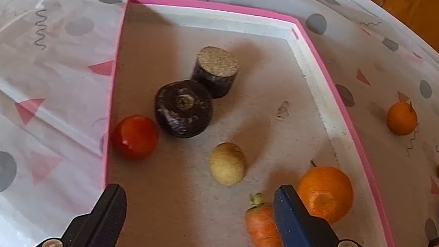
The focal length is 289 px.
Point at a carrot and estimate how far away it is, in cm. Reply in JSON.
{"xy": [264, 239], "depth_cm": 15.8}
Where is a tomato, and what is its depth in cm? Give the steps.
Pixel: (136, 137)
Opposite edges: (112, 132), (157, 143)
Size in the image = sqrt((157 - 112)^2 + (143 - 132)^2) = 46 px
True size ≈ 2.9 cm
Depth = focal length * true size / size in the image = 289 * 2.9 / 46 = 18.2 cm
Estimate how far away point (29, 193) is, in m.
0.158
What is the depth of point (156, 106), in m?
0.197
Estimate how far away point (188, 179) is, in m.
0.188
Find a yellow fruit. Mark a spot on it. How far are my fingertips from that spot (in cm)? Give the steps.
Where the fingertips would meet: pixel (198, 187), depth ≈ 13.1 cm
Yellow fruit: pixel (228, 162), depth ≈ 17.7 cm
Forward = object depth - fingertip depth = 17.7 - 13.1 = 4.6 cm
Right of the fingertips ≈ 1.9 cm
Down from the fingertips ≈ -0.4 cm
Straight-line distance = sqrt(forward^2 + right^2 + down^2) = sqrt(4.6^2 + 1.9^2 + (-0.4)^2) = 5.0 cm
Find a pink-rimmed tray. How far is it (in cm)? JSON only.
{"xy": [295, 114], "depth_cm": 24.5}
